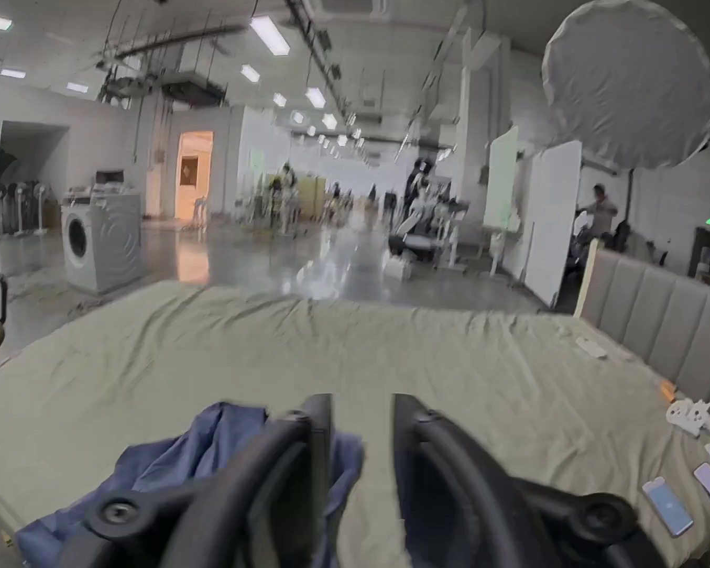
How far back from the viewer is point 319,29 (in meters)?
5.41

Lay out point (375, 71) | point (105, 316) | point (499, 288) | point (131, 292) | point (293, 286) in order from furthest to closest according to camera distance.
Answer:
point (375, 71) > point (499, 288) > point (293, 286) > point (131, 292) > point (105, 316)

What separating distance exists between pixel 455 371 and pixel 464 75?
6.89 metres

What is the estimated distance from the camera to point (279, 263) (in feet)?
12.13

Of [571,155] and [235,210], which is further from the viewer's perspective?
[235,210]

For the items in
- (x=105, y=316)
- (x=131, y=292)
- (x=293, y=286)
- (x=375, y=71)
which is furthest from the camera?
(x=375, y=71)

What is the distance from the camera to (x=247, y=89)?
21.050 ft

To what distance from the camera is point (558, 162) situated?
257.0 cm

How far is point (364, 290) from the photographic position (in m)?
2.97

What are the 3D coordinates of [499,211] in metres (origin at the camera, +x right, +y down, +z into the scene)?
(2.054, -1.012, 3.843)

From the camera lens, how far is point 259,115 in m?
6.66

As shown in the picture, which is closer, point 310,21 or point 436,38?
point 310,21

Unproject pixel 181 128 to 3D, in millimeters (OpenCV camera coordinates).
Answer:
(-4483, -3910, 6114)

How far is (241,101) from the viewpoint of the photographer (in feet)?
21.59

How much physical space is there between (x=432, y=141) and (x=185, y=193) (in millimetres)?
6441

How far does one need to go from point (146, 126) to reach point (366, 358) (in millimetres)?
8082

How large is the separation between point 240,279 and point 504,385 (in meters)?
2.77

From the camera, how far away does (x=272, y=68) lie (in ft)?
20.35

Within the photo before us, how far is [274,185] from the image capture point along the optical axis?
6.16 metres

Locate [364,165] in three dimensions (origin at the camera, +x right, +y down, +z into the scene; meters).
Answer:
(0.234, -3.014, 7.208)

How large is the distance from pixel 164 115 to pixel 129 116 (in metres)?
0.96

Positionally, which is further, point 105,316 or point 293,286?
point 293,286

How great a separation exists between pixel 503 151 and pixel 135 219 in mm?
4748
